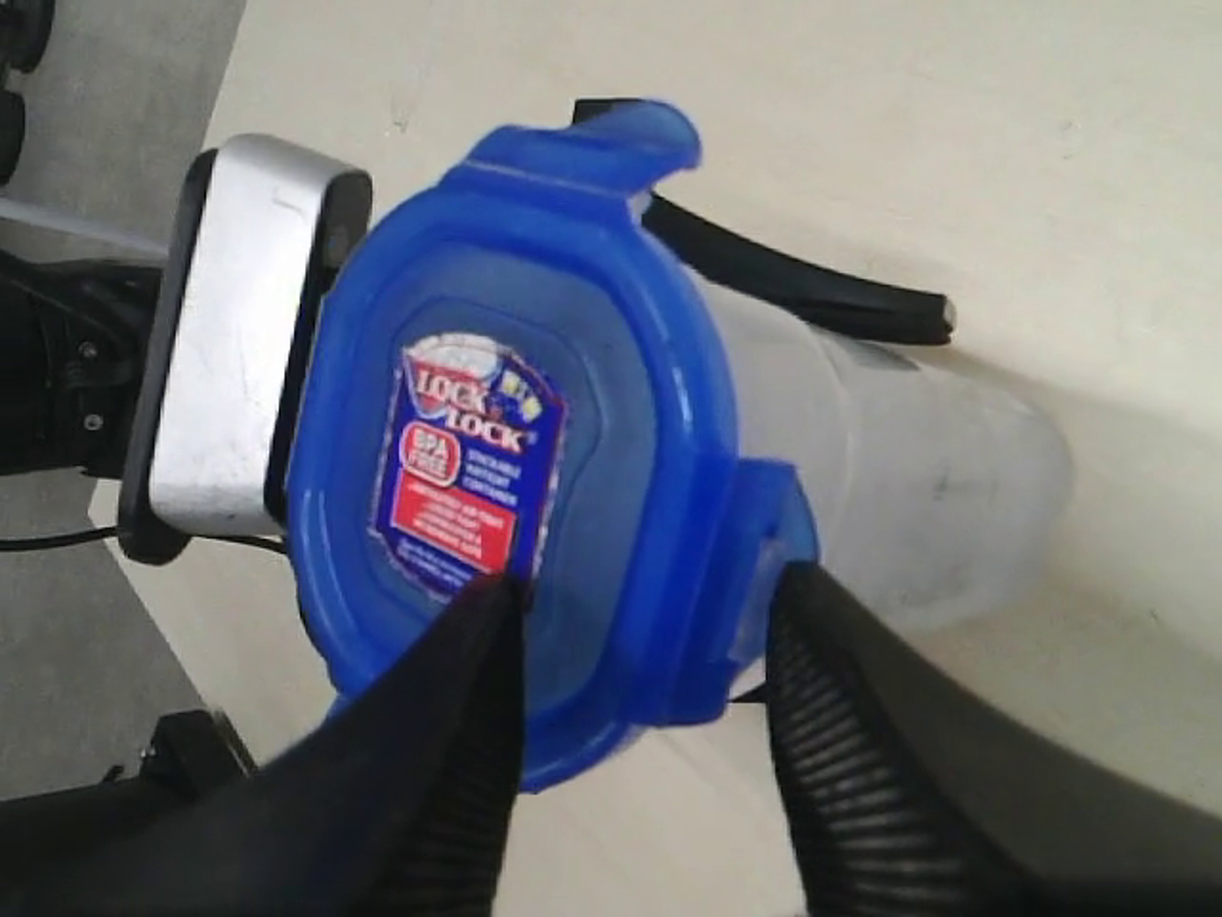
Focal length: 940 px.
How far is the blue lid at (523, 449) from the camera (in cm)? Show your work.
Real size ≈ 7.9 cm
Edge pixels: (443, 180), (612, 749)
Size in the image = √((612 - 443)² + (749 - 180)²) = 594 px
Depth = focal length · real size / size in the image = 940 · 7.9 / 594 = 12.5 cm
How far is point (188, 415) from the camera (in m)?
0.176
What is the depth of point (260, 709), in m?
0.475
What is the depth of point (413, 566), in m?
0.139
